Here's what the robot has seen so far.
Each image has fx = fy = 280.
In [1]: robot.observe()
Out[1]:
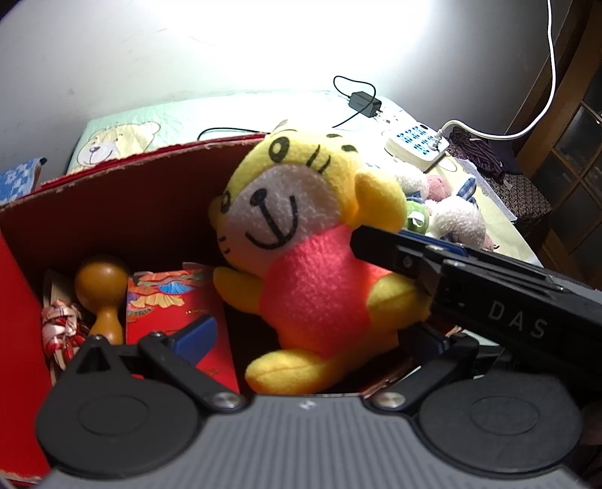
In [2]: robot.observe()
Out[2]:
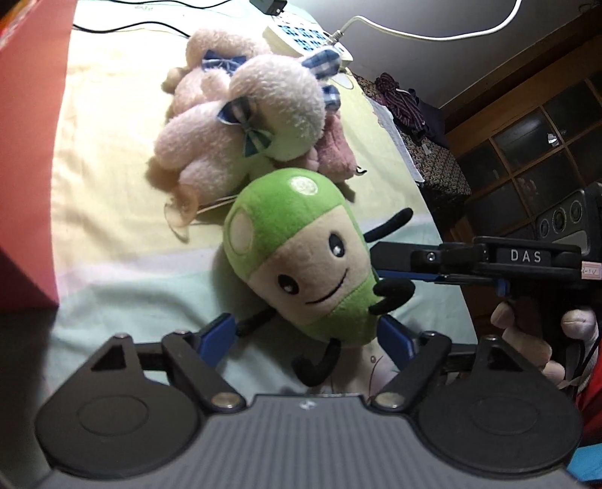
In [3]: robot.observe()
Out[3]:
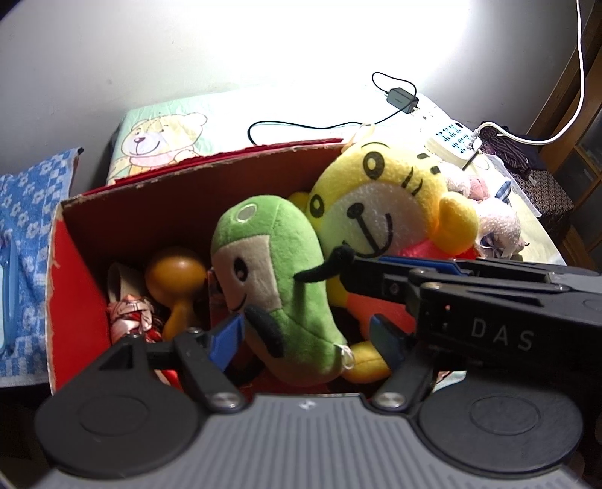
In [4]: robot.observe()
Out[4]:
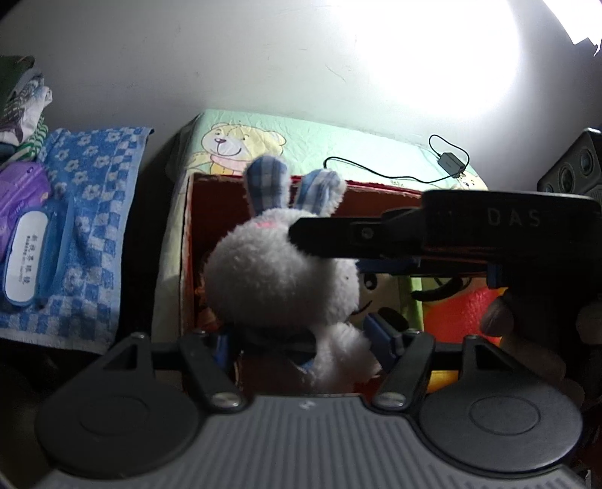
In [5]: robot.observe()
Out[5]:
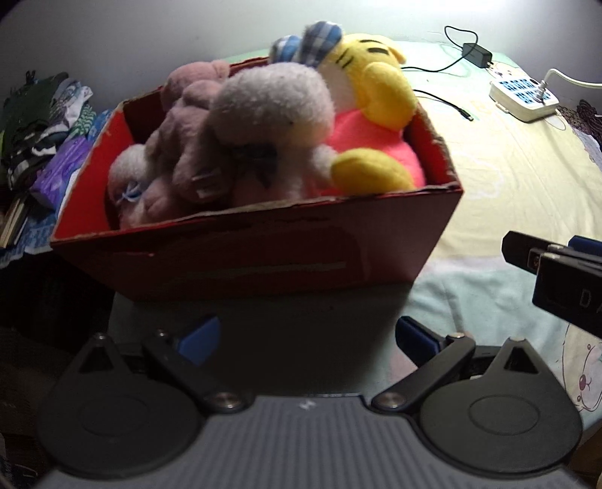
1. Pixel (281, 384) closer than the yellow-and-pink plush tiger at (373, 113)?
No
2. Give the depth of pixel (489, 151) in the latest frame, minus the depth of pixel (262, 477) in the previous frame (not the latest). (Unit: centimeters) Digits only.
27.6
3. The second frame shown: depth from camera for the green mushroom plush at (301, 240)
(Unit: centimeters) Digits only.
13.3
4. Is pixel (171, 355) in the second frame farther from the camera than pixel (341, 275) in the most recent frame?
No
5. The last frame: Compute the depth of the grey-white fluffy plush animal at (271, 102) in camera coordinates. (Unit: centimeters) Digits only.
13.4
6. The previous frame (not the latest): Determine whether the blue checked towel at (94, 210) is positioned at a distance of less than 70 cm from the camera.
Yes
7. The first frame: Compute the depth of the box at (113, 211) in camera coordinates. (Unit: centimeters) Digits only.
17.7
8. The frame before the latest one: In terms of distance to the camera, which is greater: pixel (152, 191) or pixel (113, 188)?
pixel (152, 191)
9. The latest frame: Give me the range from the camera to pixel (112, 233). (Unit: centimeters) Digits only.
14.1
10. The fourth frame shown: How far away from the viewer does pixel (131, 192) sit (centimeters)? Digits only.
34.1
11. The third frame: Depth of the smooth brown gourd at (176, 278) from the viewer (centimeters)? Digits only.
21.0
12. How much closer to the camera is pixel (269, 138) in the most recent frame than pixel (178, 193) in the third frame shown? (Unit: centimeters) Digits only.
4.4
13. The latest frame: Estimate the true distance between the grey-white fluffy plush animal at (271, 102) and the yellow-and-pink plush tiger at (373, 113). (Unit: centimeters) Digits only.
6.6
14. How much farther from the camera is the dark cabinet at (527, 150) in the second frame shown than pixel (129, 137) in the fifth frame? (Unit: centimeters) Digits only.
72.0
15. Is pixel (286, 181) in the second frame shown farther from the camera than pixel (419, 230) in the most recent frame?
No
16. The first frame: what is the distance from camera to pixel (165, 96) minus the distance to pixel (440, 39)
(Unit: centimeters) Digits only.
-12.1
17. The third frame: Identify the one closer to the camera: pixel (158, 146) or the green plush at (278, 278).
green plush at (278, 278)
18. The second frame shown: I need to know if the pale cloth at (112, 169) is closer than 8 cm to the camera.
No
